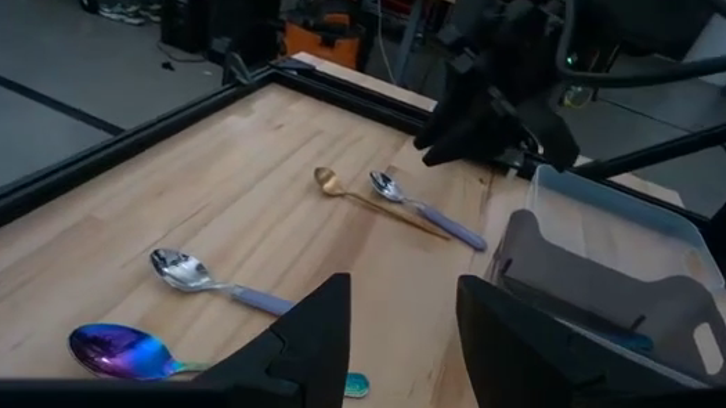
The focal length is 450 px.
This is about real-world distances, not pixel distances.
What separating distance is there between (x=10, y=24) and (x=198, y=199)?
10.229 feet

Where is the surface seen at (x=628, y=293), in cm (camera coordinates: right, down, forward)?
(26.8, 9.1, 44.2)

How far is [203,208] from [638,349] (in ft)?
1.501

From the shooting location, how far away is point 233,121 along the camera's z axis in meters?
0.624

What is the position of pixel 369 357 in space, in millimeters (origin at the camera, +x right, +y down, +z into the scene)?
(6, 126, 362)

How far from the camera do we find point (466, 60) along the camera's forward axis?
15.24 inches

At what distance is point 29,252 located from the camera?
0.365m

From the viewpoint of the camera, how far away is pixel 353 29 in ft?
8.893

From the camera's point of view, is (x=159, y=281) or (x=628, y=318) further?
(x=628, y=318)

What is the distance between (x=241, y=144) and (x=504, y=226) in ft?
1.153

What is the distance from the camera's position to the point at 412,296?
16.94 inches

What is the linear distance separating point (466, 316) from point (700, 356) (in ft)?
1.302

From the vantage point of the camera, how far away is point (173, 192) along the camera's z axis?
47.0cm

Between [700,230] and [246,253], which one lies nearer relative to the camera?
[246,253]

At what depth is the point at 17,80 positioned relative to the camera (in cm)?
222.3

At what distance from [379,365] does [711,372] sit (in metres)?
0.268

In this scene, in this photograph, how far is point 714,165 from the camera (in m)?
3.388

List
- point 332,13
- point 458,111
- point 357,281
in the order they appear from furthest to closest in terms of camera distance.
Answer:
1. point 332,13
2. point 357,281
3. point 458,111

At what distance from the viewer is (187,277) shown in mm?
365

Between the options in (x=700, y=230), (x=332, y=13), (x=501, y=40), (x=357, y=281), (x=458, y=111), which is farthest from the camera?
(x=332, y=13)

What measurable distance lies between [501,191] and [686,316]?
284mm

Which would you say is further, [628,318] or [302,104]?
[302,104]

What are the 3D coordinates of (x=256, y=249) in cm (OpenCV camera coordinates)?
(-10.3, 4.4, 43.2)
